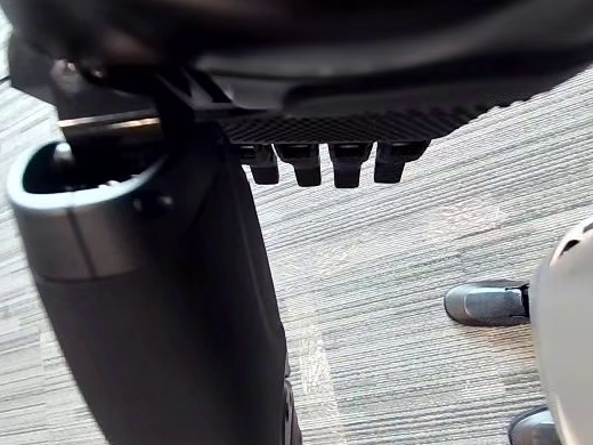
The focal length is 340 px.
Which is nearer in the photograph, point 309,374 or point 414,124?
point 414,124

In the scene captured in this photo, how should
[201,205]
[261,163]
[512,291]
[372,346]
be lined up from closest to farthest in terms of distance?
[201,205]
[261,163]
[512,291]
[372,346]

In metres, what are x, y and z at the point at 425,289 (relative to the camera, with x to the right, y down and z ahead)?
(0.213, 0.111, 0.550)

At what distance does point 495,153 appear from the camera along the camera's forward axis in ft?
1.781

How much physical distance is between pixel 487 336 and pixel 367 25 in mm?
586

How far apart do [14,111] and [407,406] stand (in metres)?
1.273

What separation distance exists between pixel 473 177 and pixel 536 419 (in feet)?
1.205

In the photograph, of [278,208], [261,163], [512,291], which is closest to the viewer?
[261,163]

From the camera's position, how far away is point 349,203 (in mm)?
614

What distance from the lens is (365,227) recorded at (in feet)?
1.960

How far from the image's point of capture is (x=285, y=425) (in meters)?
0.081

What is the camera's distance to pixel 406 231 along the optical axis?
1.878ft

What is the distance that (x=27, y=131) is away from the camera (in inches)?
38.70

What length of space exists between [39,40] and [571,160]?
0.652m

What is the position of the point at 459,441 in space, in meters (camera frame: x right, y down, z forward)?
(0.249, 0.334, 0.506)

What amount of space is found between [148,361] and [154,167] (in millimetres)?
26

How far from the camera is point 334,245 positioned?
613 millimetres

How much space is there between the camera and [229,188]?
2.39 inches

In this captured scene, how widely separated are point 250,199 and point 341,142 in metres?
0.026

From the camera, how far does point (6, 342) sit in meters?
0.885

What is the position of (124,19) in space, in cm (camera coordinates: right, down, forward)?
(-1.9, -2.3, 3.9)

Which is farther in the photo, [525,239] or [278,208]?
[278,208]
